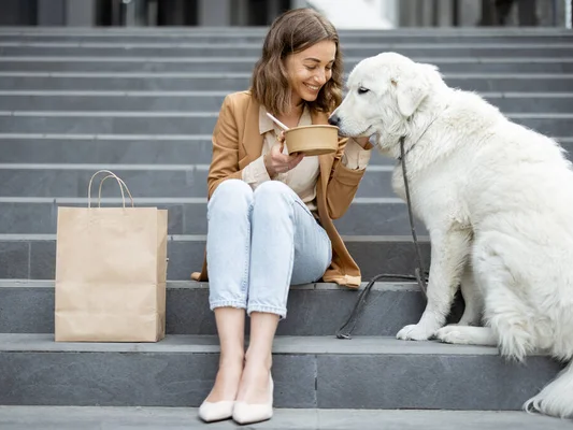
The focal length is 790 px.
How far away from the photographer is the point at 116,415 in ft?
8.64

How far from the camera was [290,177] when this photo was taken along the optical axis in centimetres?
327

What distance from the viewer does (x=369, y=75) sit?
309cm

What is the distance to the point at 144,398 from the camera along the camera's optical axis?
108 inches

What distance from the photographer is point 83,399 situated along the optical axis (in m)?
2.75

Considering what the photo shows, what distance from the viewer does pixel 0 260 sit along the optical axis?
3655 millimetres

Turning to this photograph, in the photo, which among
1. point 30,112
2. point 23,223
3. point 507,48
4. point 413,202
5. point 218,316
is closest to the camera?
point 218,316

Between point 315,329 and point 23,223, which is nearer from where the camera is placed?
point 315,329

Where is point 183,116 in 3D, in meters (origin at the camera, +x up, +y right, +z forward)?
(0.66, -0.70, 5.31)

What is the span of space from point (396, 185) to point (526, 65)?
3.75 metres

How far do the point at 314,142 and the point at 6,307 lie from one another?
58.3 inches

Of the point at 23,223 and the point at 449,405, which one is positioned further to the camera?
the point at 23,223

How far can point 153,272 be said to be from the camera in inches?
112

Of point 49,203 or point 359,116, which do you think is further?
point 49,203

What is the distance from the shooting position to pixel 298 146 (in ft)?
8.76

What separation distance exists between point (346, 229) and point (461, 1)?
44.4ft

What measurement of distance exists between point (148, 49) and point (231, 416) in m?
5.13

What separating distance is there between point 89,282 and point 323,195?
1.00m

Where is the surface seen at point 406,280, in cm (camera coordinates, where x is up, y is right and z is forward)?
(-29, 54, 354)

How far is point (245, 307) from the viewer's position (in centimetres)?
270

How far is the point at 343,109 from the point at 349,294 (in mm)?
741

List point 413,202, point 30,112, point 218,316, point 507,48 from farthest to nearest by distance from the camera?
point 507,48 > point 30,112 > point 413,202 > point 218,316

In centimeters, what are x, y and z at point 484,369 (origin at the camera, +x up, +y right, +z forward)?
(-53, 68, 273)
